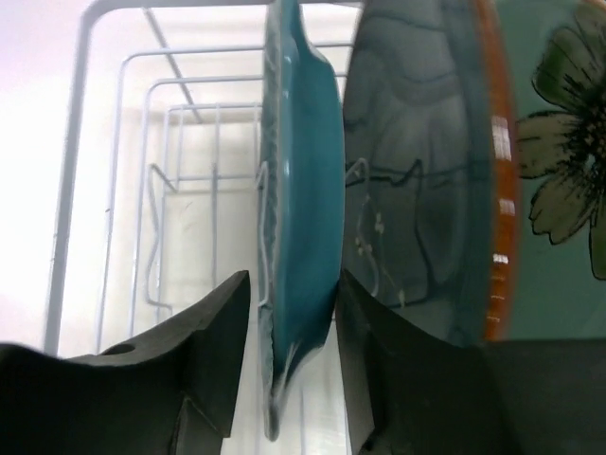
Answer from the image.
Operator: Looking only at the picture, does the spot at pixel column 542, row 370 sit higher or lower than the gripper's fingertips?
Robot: Lower
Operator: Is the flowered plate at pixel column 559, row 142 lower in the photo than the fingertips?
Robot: No
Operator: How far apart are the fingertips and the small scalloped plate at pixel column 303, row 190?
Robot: 4.4 centimeters
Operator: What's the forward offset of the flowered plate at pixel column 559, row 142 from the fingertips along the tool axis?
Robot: 3.9 centimeters
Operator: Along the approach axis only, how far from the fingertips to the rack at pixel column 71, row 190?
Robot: 6.0 centimeters
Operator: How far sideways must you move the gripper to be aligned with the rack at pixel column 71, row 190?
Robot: Left by 11.7 centimeters
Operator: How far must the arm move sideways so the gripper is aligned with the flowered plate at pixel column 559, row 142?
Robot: Right by 10.6 centimeters
